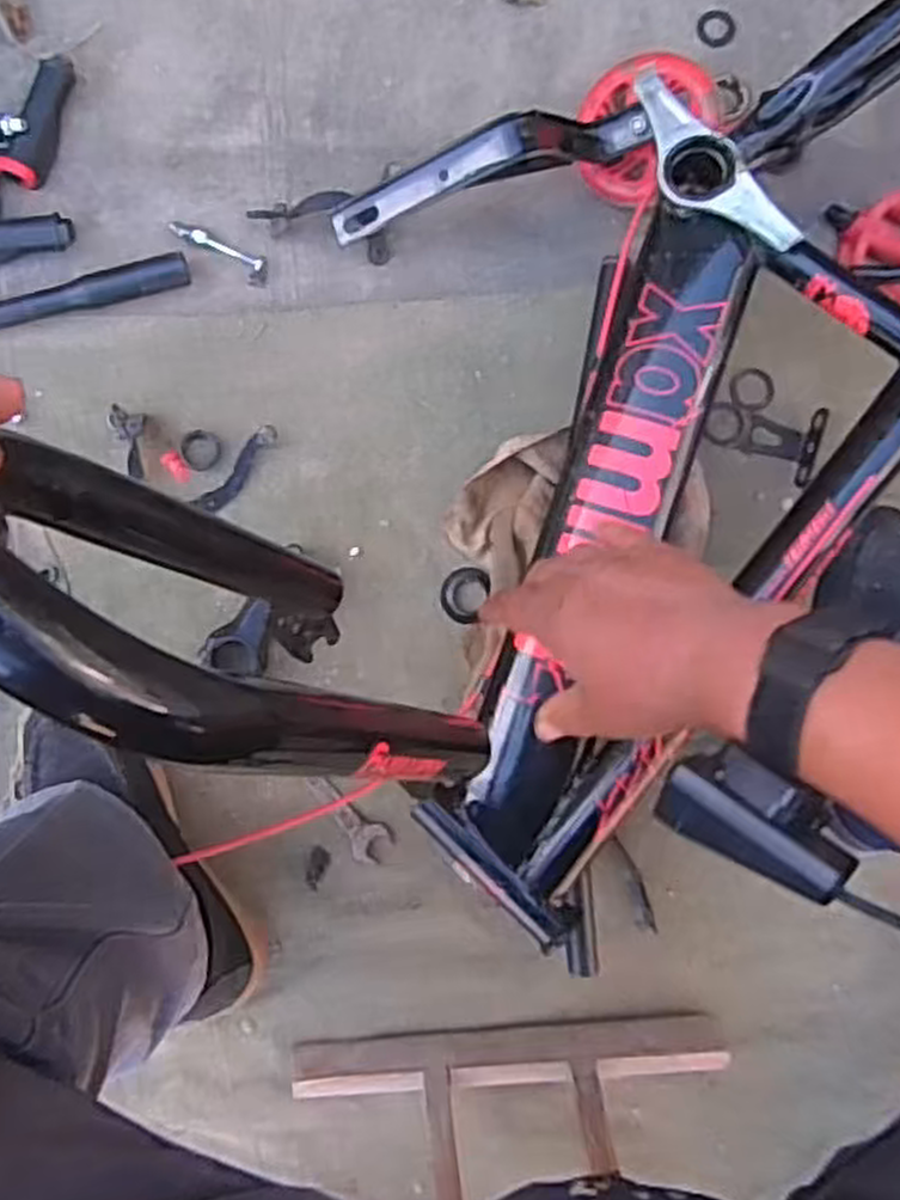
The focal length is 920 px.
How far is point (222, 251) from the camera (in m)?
0.738
